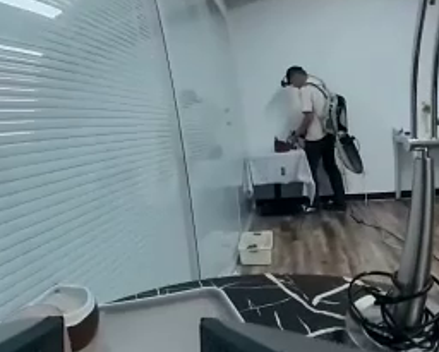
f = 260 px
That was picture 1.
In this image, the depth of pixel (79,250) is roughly 0.51 meters.
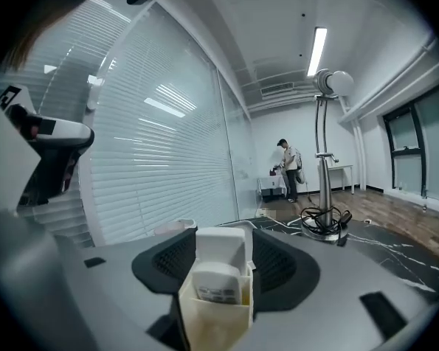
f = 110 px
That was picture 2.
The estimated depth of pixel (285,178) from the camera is 2.83 meters.
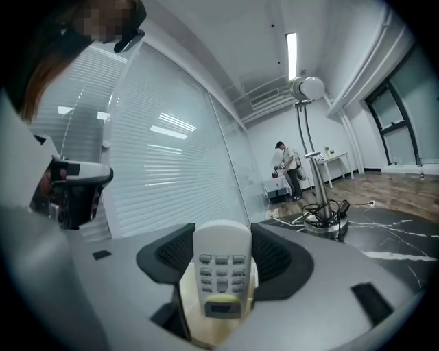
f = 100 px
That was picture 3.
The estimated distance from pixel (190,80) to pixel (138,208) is 1.45 meters.
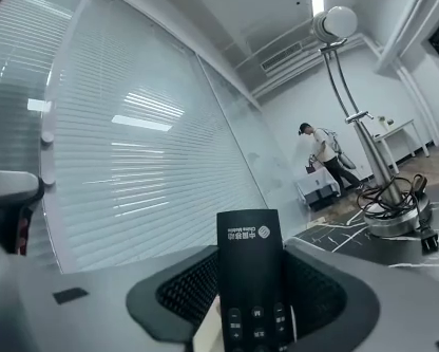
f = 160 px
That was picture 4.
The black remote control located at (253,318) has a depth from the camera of 0.08 meters.
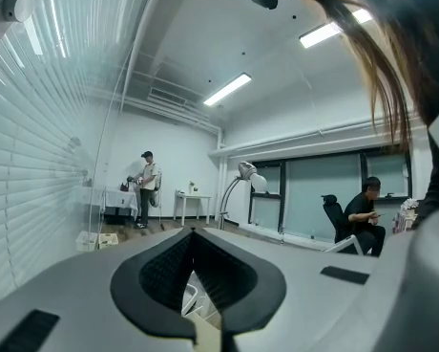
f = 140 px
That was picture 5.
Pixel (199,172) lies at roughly 4.22 meters from the camera.
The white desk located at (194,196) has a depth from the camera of 3.62 meters.
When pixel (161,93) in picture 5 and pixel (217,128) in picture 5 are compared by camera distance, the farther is pixel (217,128) in picture 5.
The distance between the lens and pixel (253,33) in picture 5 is 1.70 meters.
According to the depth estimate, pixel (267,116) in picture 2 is 3.11 meters from the camera.
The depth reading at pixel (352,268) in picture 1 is 1.85 meters.
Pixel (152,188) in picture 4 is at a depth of 0.52 meters.
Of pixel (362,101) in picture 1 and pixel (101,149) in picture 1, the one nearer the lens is pixel (101,149) in picture 1.
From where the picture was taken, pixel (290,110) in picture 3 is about 2.75 meters away.
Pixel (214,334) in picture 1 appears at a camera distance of 0.09 meters.
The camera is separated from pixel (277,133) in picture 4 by 3.34 meters.
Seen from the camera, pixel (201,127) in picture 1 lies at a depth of 1.42 meters.
